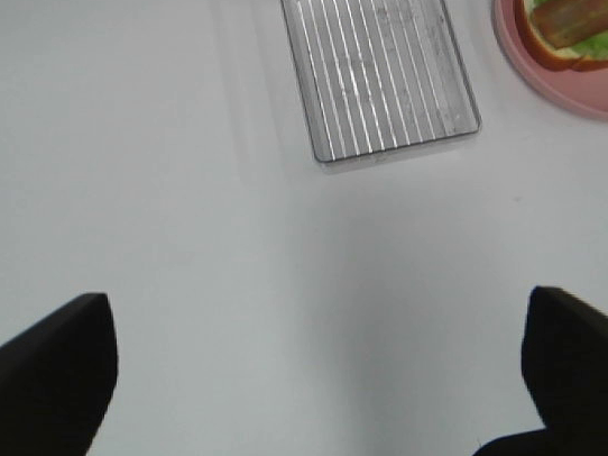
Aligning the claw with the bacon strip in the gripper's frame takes twenty-one centimetres right and three centimetres up.
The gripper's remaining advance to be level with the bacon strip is thirty-eight centimetres.
